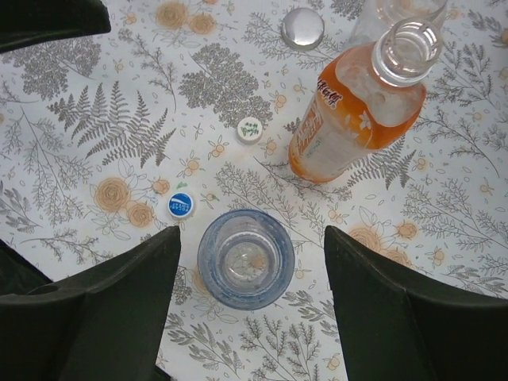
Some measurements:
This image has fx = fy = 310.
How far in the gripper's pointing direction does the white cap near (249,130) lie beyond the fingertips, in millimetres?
204 millimetres.
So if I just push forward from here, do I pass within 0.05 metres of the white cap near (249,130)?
No.
